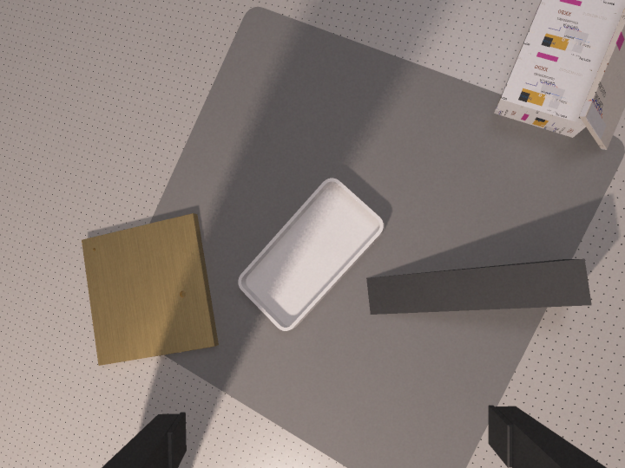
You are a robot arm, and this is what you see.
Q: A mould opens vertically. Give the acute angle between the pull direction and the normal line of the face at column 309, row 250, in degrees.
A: roughly 0°
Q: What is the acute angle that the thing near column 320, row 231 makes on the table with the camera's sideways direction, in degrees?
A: roughly 47°
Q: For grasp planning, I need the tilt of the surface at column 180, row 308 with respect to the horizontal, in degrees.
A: roughly 0°
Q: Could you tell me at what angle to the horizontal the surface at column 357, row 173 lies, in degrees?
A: roughly 0°
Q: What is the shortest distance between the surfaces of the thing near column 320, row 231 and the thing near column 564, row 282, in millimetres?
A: roughly 20 millimeters
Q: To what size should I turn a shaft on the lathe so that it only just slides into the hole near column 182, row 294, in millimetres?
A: roughly 8 millimeters
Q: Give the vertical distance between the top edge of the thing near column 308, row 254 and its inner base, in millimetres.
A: roughly 15 millimeters
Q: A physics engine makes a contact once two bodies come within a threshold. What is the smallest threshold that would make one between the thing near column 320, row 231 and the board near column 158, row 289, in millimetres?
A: roughly 46 millimeters
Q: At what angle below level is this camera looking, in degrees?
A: roughly 76°
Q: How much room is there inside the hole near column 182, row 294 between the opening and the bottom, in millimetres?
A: roughly 5 millimeters
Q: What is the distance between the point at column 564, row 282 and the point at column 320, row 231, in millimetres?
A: roughly 252 millimeters
